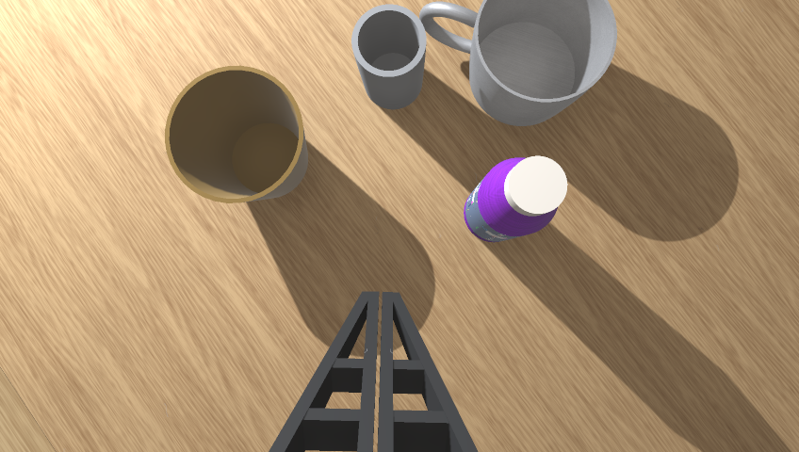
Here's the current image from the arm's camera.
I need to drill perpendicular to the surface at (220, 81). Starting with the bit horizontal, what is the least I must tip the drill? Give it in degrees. 10
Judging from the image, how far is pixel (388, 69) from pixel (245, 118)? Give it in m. 0.119
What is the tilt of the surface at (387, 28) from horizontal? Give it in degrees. 89
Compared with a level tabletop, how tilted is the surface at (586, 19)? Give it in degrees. 87
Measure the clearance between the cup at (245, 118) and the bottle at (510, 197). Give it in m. 0.117
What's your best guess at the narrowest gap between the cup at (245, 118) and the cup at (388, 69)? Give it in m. 0.049
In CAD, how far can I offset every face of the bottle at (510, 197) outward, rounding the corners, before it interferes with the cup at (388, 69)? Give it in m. 0.086
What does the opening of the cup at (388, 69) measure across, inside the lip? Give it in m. 0.042
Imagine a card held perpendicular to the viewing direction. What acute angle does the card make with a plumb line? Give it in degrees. 86
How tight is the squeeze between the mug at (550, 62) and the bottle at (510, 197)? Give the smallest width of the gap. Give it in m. 0.044
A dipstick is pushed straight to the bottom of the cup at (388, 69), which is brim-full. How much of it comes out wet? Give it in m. 0.068
